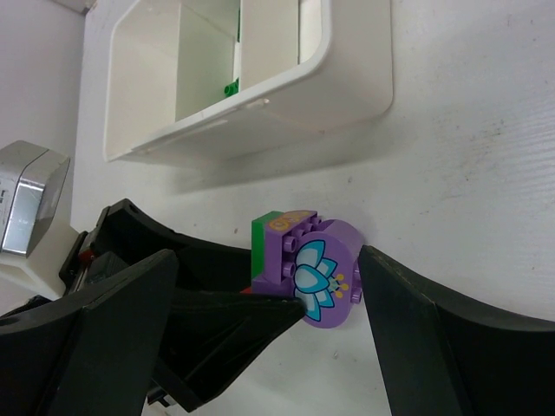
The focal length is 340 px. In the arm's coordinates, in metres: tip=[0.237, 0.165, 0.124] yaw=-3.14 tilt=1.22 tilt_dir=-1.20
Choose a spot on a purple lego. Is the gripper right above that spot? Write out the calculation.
Purple lego: pixel (310, 255)
Going straight down, the gripper lands at: (383, 261)
Offset right in the picture ≈ -0.027 m
Offset up in the picture ≈ 0.004 m
Picture right, in the arm's axes = (cos(yaw), sin(yaw)) = (cos(-3.14), sin(-3.14)) = (-1.000, -0.002)
Picture up, in the arm's axes = (-sin(yaw), cos(yaw)) = (0.002, -1.000)
Move = offset right × picture right + offset up × picture up = -0.027 × (-1.000, -0.002) + 0.004 × (0.002, -1.000) = (0.027, -0.004) m
Target = tip + move = (0.237, 0.165) + (0.027, -0.004) = (0.264, 0.161) m
Distance to move = √(0.027² + (-0.004)²) = 0.027 m
Lined up (within 0.02 m)? 0.027 ≥ 0.02, so no
